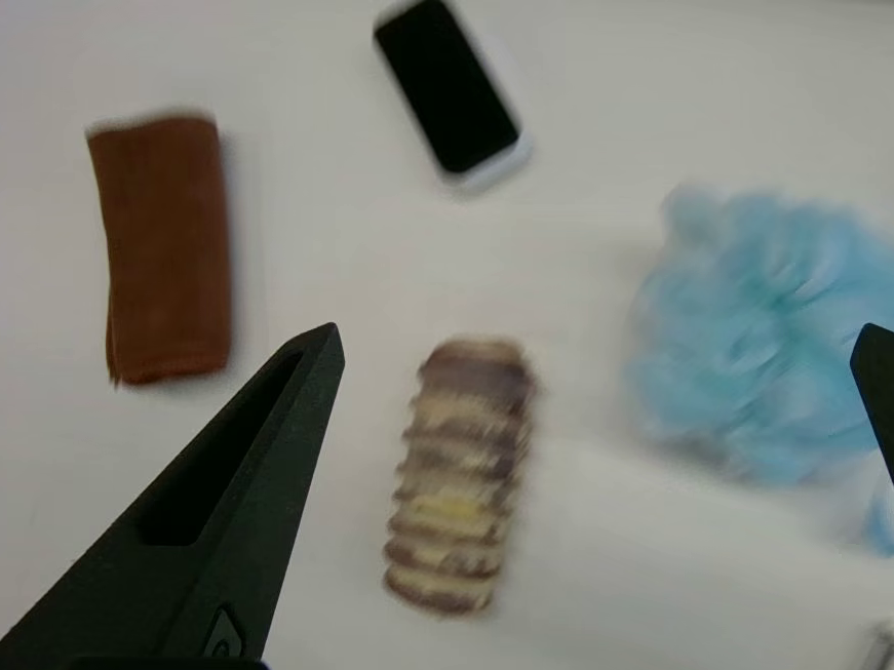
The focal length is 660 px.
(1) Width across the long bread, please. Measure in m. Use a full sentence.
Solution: To grasp the long bread, the gripper must open about 0.069 m.
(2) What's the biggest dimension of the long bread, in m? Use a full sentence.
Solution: Tip to tip, the long bread measures about 0.153 m.
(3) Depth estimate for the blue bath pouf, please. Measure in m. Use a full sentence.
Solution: The blue bath pouf sits 0.293 m from the camera.
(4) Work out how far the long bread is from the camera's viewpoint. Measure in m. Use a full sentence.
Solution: From the lens, the long bread is about 0.363 m away.
